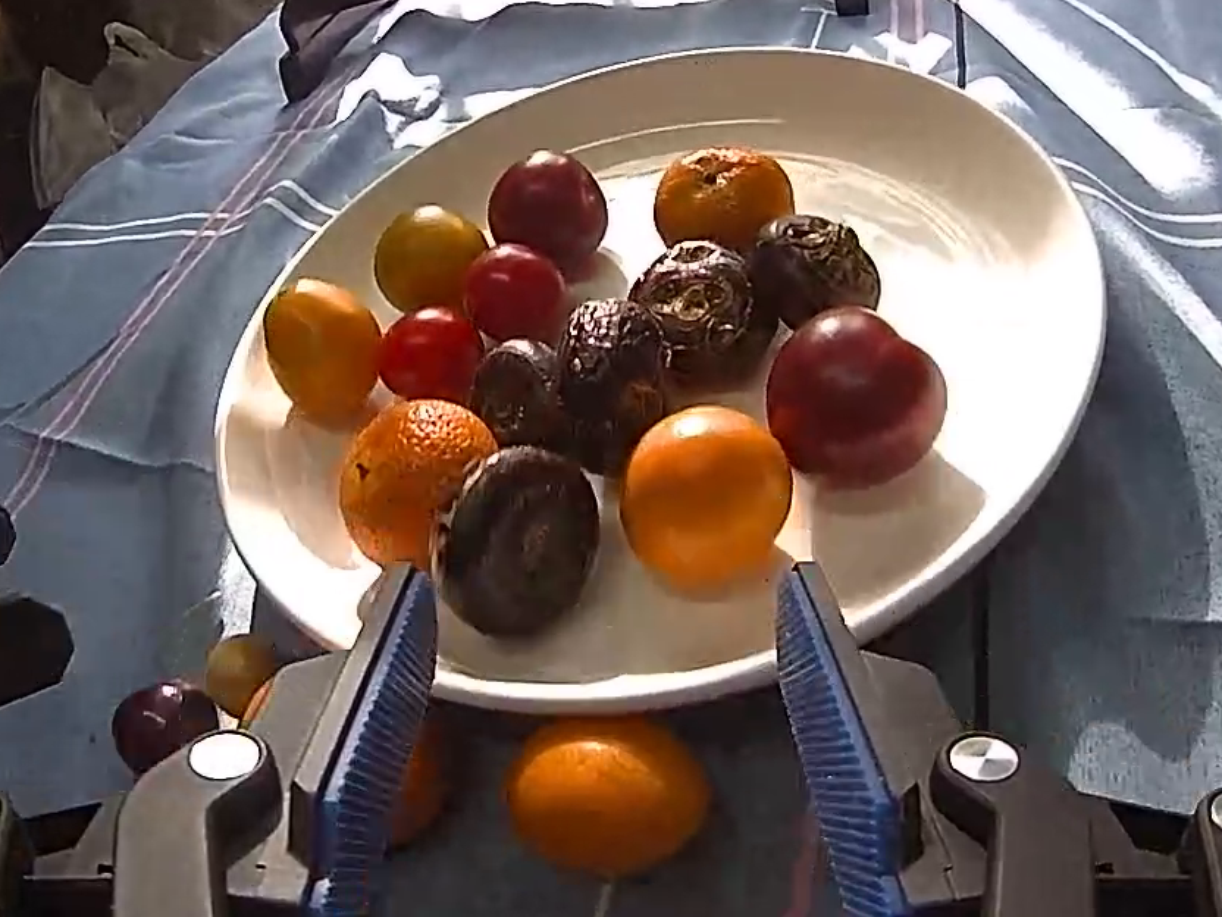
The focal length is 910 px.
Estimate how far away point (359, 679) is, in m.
0.091
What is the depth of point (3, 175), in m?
1.500
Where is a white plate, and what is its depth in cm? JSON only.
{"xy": [983, 249], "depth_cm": 24.8}
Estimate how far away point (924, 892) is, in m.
0.064
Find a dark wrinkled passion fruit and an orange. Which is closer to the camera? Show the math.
Dark wrinkled passion fruit: pixel (517, 534), depth ≈ 18.7 cm
Orange: pixel (607, 798), depth ≈ 15.0 cm
Compare the depths: 15.0 < 18.7
Closer: orange
